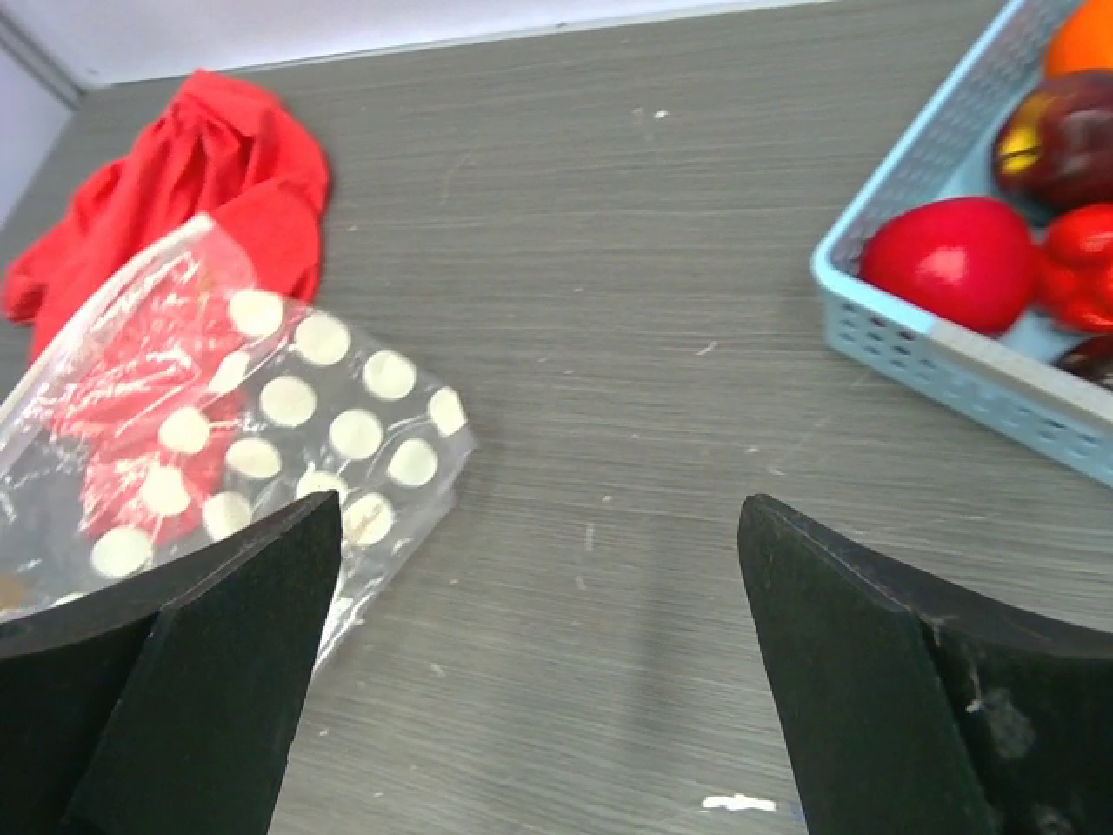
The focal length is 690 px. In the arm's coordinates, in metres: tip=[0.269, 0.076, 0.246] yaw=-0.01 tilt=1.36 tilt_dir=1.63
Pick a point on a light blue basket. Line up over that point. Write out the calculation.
Light blue basket: pixel (1002, 383)
Where the gripper would land: (683, 661)
Gap right in the image ≈ 0.158 m
Gap up in the image ≈ 0.101 m
Image right, in the arm's axes = (cos(yaw), sin(yaw)) = (cos(-0.01), sin(-0.01)) = (1.000, -0.010)
Image up, in the arm's axes = (-sin(yaw), cos(yaw)) = (0.010, 1.000)
Move = gap right * image right + gap up * image up = 0.158 * (1.000, -0.010) + 0.101 * (0.010, 1.000) = (0.159, 0.099) m
Goal = tip + move = (0.269, 0.076) + (0.159, 0.099) = (0.428, 0.175) m
Distance to move = sqrt(0.159^2 + 0.099^2) = 0.187 m
Lined up before the move (within 0.02 m)? 0.187 >= 0.02, so no
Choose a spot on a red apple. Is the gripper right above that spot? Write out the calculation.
Red apple: pixel (957, 256)
Where the gripper would land: (683, 661)
Gap right in the image ≈ 0.154 m
Gap up in the image ≈ 0.165 m
Image right, in the arm's axes = (cos(yaw), sin(yaw)) = (cos(-0.01), sin(-0.01)) = (1.000, -0.010)
Image up, in the arm's axes = (-sin(yaw), cos(yaw)) = (0.010, 1.000)
Move = gap right * image right + gap up * image up = 0.154 * (1.000, -0.010) + 0.165 * (0.010, 1.000) = (0.156, 0.163) m
Goal = tip + move = (0.269, 0.076) + (0.156, 0.163) = (0.425, 0.239) m
Distance to move = sqrt(0.156^2 + 0.163^2) = 0.226 m
Lined up (within 0.02 m)? 0.226 >= 0.02, so no
